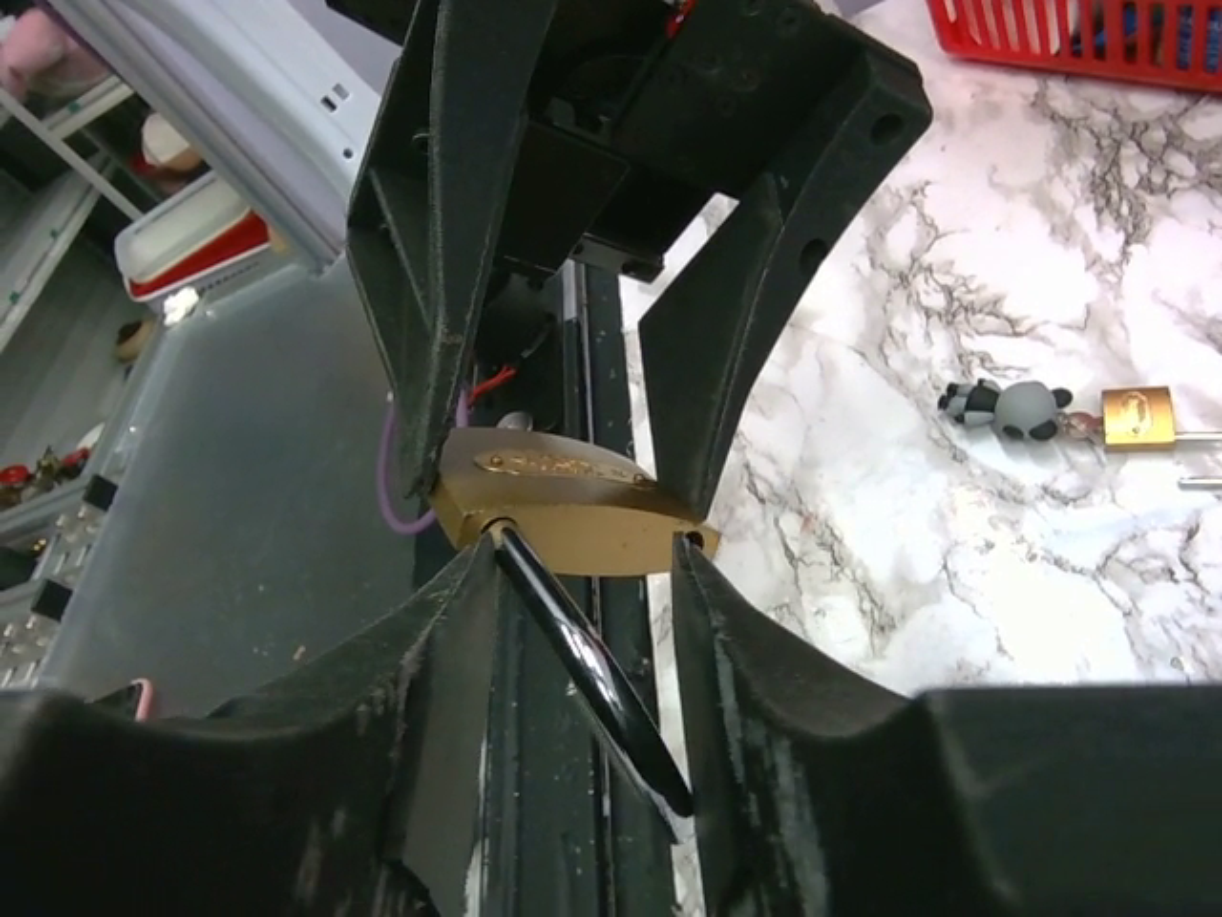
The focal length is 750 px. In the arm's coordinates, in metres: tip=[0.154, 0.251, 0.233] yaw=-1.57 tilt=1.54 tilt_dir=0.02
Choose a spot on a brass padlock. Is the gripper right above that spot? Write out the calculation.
Brass padlock: at (587, 507)
Spot straight below the gripper: (819, 810)
Offset right in the image ≈ -0.001 m
Offset up in the image ≈ 0.015 m
Image right, in the arm's axes = (cos(yaw), sin(yaw)) = (cos(-1.57), sin(-1.57)) = (0.001, -1.000)
Image up, in the arm's axes = (-sin(yaw), cos(yaw)) = (1.000, 0.001)
Move = offset right × image right + offset up × image up = -0.001 × (0.001, -1.000) + 0.015 × (1.000, 0.001) = (0.015, 0.001) m
Target = tip + move = (0.154, 0.251) + (0.015, 0.001) = (0.169, 0.252) m
Distance to move = √(0.015² + 0.001²) = 0.015 m
Lined up (within 0.02 m)? 0.015 < 0.02, so yes
